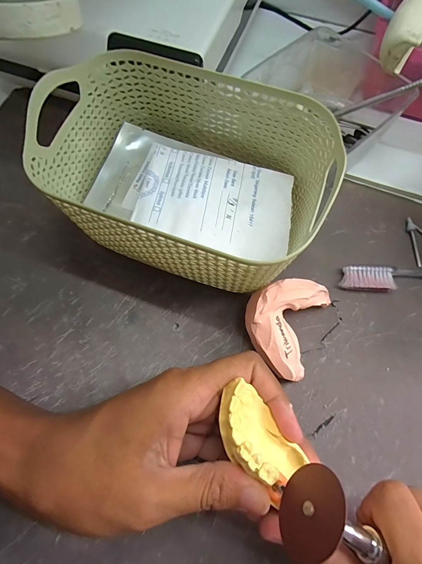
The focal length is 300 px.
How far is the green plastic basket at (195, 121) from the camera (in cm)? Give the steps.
Opposite edges: (26, 117), (336, 200)
True size ≈ 22.2 cm
Apparent size = √((336 - 26)² + (200 - 117)²) = 321 px
Depth = focal length · true size / apparent size = 300 · 22.2 / 321 = 20.7 cm
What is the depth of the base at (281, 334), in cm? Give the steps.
Opposite edges: (312, 280), (277, 376)
True size ≈ 6.9 cm
Apparent size = √((312 - 277)² + (376 - 280)²) = 102 px
Depth = focal length · true size / apparent size = 300 · 6.9 / 102 = 20.3 cm
